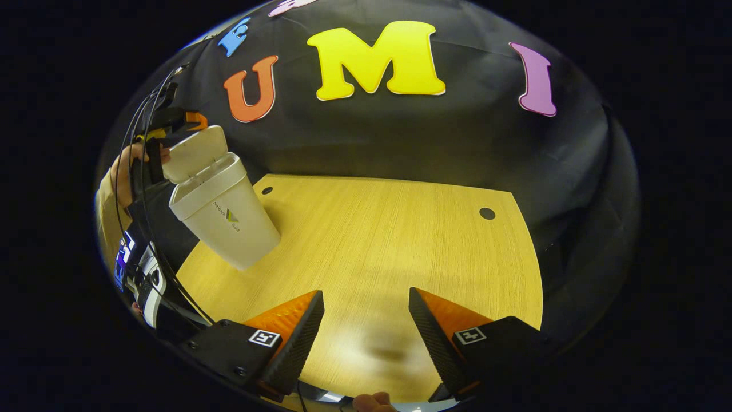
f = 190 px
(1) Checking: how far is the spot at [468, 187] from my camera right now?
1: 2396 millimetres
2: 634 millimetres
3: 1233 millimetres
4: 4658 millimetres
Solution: 2
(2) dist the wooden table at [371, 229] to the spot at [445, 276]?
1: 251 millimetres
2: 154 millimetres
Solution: 1
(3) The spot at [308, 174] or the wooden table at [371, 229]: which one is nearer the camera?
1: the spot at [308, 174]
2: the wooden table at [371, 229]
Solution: 2
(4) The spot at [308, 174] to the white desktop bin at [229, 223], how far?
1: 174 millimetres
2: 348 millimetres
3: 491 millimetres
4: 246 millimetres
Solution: 3
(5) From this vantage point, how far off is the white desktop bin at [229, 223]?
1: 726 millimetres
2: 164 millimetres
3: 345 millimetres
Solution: 3
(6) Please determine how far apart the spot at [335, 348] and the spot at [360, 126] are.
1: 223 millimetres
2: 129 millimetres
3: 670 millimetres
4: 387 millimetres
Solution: 3
